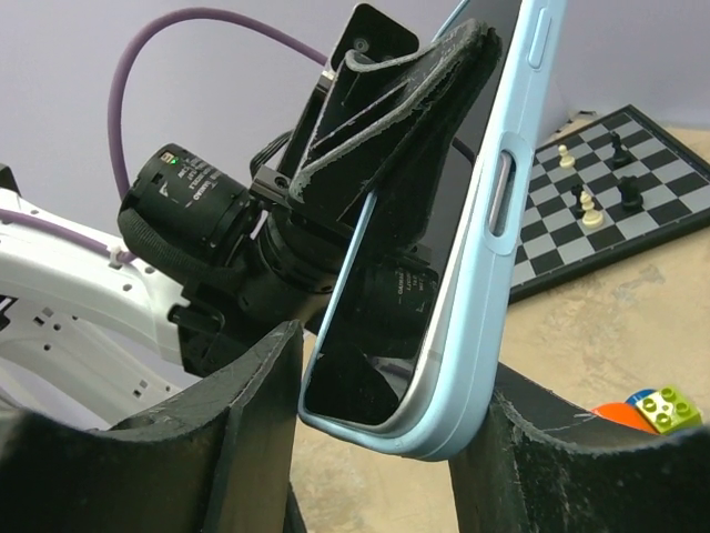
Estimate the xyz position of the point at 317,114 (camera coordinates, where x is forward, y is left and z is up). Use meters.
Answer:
(0.221, 0.017, 0.069)

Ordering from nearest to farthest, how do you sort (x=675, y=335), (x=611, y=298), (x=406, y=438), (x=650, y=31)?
1. (x=406, y=438)
2. (x=675, y=335)
3. (x=611, y=298)
4. (x=650, y=31)

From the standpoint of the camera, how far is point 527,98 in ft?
0.33

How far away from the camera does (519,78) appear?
102mm

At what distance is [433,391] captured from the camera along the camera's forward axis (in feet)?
0.27

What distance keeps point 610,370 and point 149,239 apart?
0.41 m

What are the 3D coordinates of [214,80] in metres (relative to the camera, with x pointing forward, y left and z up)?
(0.666, 0.191, 0.254)

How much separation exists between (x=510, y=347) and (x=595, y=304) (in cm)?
10.1

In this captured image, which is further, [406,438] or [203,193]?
[203,193]

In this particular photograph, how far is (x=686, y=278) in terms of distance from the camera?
0.47m

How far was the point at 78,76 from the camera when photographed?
24.86 inches

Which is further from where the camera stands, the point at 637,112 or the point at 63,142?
the point at 637,112

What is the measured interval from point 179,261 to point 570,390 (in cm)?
37.9

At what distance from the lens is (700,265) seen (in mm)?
475

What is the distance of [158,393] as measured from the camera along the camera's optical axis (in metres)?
0.46

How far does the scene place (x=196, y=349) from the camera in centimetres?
30.4

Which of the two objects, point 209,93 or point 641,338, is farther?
point 209,93

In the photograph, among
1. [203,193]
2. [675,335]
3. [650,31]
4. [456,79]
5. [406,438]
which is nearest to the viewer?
[406,438]

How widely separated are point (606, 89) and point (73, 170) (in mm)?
822

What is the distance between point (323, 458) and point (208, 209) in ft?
1.33

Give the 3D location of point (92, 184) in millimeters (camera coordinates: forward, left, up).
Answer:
(679, 364, 113)

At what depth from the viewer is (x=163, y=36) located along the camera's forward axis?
62.8 cm

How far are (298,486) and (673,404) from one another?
15.55 inches
